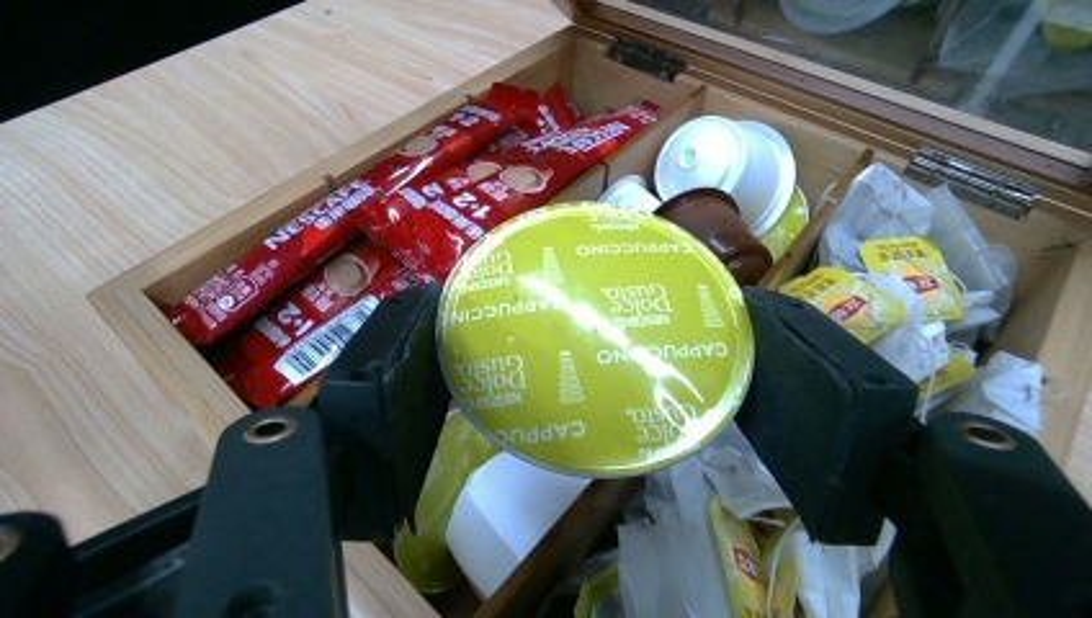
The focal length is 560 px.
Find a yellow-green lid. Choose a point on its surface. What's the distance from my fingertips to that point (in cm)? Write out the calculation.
Where the fingertips would meet: pixel (589, 341), depth ≈ 11.2 cm
Yellow-green lid: pixel (596, 341), depth ≈ 8.1 cm
Forward = object depth - fingertip depth = 8.1 - 11.2 = -3.1 cm
Right of the fingertips ≈ -0.1 cm
Down from the fingertips ≈ -0.2 cm
Straight-line distance = √(forward² + right² + down²) = √((-3.1)² + (-0.1)² + (-0.2)²) = 3.1 cm
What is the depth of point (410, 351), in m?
0.075
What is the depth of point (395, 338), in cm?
7.6
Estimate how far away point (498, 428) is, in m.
0.078
